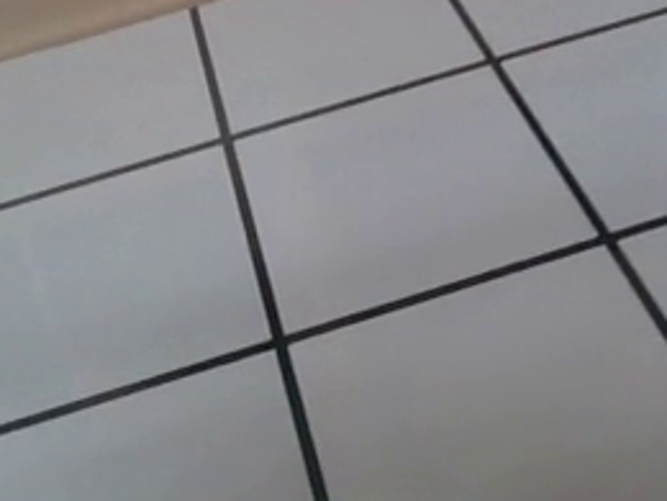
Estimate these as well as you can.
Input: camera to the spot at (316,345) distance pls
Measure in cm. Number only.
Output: 28.7
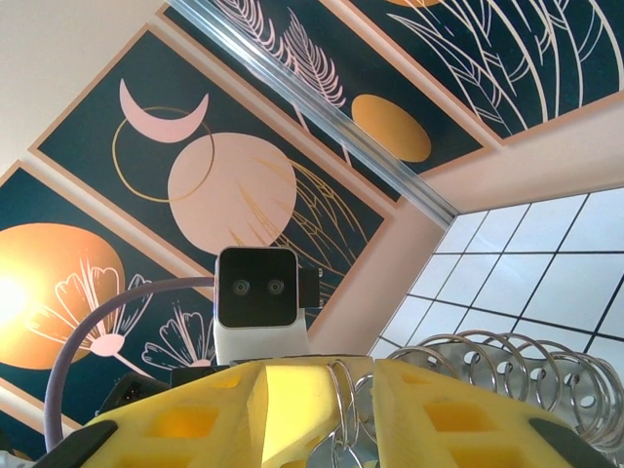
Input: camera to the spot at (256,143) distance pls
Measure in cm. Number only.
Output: 78.2
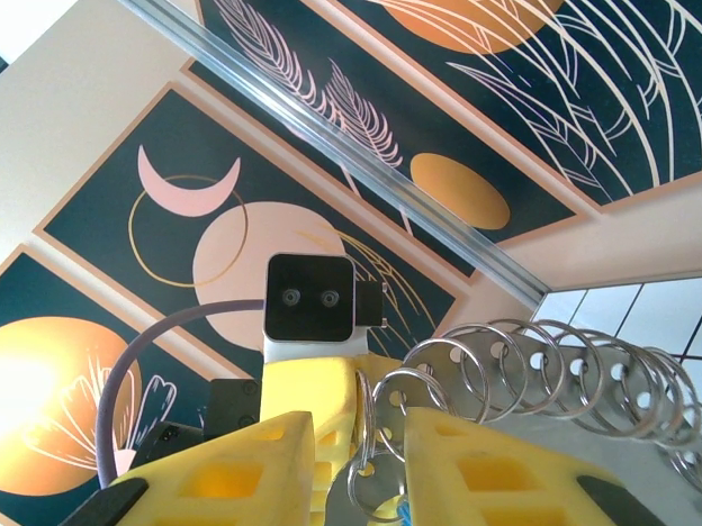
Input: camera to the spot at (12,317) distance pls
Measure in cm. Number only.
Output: 65.7
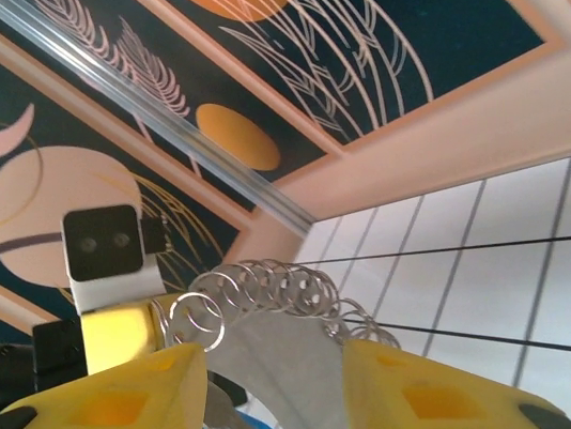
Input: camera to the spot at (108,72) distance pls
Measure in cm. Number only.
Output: 75.9
